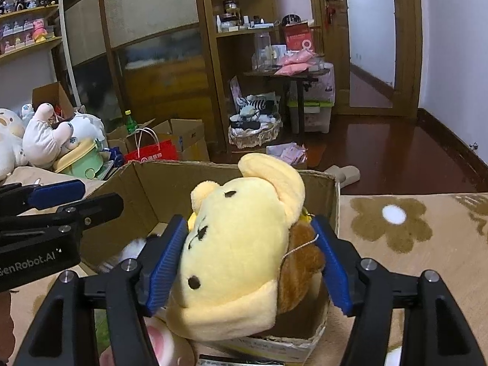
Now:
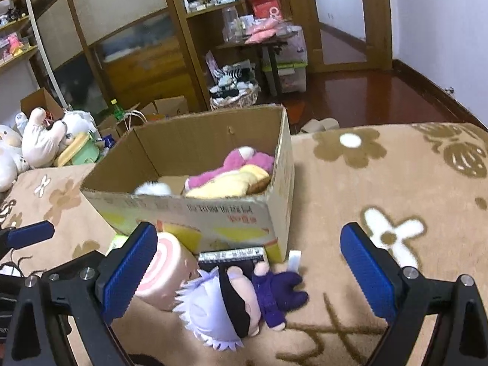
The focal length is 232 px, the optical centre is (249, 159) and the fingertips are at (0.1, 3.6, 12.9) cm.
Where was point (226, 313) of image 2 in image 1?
out of view
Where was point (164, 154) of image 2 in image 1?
[167, 198]
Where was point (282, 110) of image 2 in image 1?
[334, 184]
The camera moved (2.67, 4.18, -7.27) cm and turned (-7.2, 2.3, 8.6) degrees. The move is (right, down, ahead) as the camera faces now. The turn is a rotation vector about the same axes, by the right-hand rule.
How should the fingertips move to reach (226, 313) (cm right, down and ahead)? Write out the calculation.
Same point in image 1: out of view, so can't triangulate
Estimated depth ≈ 15.7 cm
Right of the camera ≈ -1.8 cm
Down from the camera ≈ 12.5 cm
From the fingertips = (right, down, depth) - fingertips = (-1.8, 12.5, 15.7) - (0.1, 3.6, 12.9) = (-1.9, 8.9, 2.8) cm
Between the fingers? no
